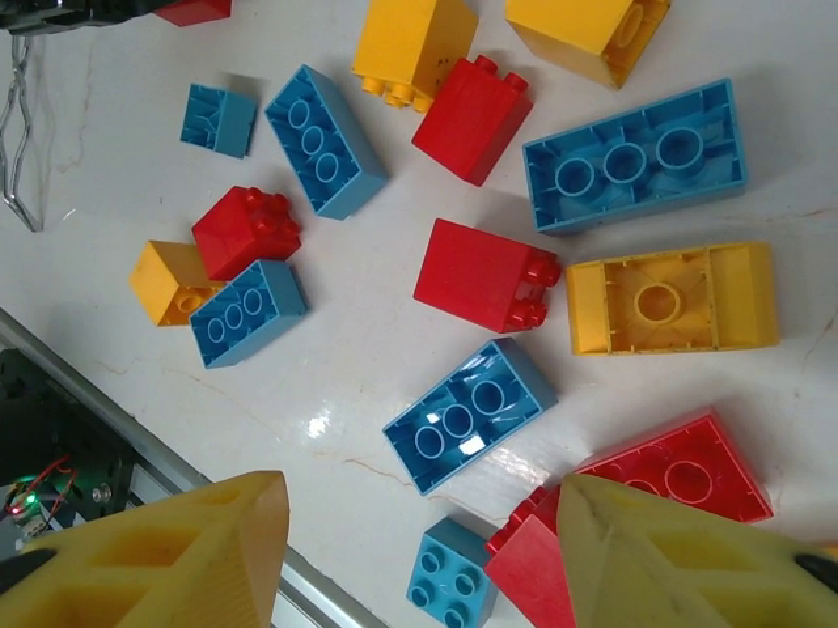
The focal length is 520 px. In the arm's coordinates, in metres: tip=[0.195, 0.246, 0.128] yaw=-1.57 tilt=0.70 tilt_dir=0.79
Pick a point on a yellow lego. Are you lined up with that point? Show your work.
Yellow lego: at (414, 39)
Spot straight below the gripper: (580, 405)
Error right in the image ~ -0.054 m
Error up in the image ~ 0.138 m
Image right, in the arm's axes = (cos(yaw), sin(yaw)) = (cos(-1.57), sin(-1.57)) = (0.001, -1.000)
Image up, in the arm's axes = (-sin(yaw), cos(yaw)) = (1.000, 0.001)
Move = error right * image right + error up * image up = -0.054 * (0.001, -1.000) + 0.138 * (1.000, 0.001) = (0.138, 0.054) m
Goal = tip + move = (0.195, 0.246) + (0.138, 0.054) = (0.333, 0.300) m
Distance to move = sqrt(0.138**2 + 0.054**2) = 0.148 m
Lined up (within 0.02 m)? 0.148 >= 0.02, so no
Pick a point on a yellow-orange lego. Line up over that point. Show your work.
Yellow-orange lego: at (170, 281)
Spot straight below the gripper: (580, 405)
Error right in the image ~ -0.208 m
Error up in the image ~ 0.051 m
Image right, in the arm's axes = (cos(yaw), sin(yaw)) = (cos(-1.57), sin(-1.57)) = (0.001, -1.000)
Image up, in the arm's axes = (-sin(yaw), cos(yaw)) = (1.000, 0.001)
Move = error right * image right + error up * image up = -0.208 * (0.001, -1.000) + 0.051 * (1.000, 0.001) = (0.051, 0.208) m
Goal = tip + move = (0.195, 0.246) + (0.051, 0.208) = (0.246, 0.454) m
Distance to move = sqrt(0.051**2 + 0.208**2) = 0.214 m
Lined up before the move (within 0.02 m)? 0.214 >= 0.02, so no
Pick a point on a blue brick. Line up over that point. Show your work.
Blue brick: at (664, 156)
Spot straight below the gripper: (580, 405)
Error right in the image ~ 0.031 m
Error up in the image ~ 0.084 m
Image right, in the arm's axes = (cos(yaw), sin(yaw)) = (cos(-1.57), sin(-1.57)) = (0.001, -1.000)
Image up, in the arm's axes = (-sin(yaw), cos(yaw)) = (1.000, 0.001)
Move = error right * image right + error up * image up = 0.031 * (0.001, -1.000) + 0.084 * (1.000, 0.001) = (0.084, -0.031) m
Goal = tip + move = (0.195, 0.246) + (0.084, -0.031) = (0.279, 0.215) m
Distance to move = sqrt(0.084**2 + (-0.031)**2) = 0.090 m
Lined up before the move (within 0.02 m)? 0.090 >= 0.02, so no
